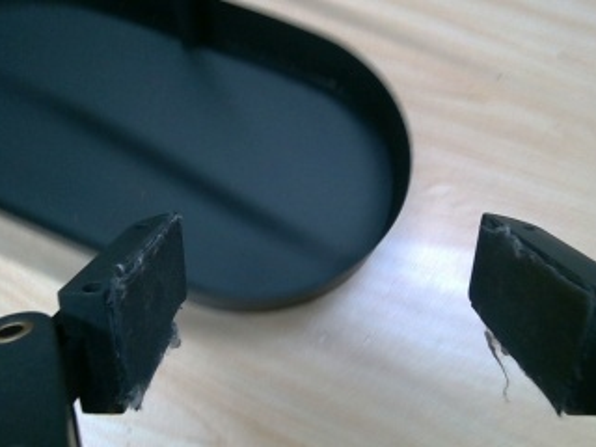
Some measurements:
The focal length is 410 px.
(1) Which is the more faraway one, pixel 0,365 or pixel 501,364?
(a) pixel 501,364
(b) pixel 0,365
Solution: (a) pixel 501,364
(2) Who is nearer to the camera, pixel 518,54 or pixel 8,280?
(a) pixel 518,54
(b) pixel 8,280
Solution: (b) pixel 8,280
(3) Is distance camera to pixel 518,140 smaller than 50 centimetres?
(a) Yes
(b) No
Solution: (a) Yes
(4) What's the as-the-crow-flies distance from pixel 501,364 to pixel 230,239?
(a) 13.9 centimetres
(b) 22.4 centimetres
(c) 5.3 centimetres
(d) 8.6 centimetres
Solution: (a) 13.9 centimetres
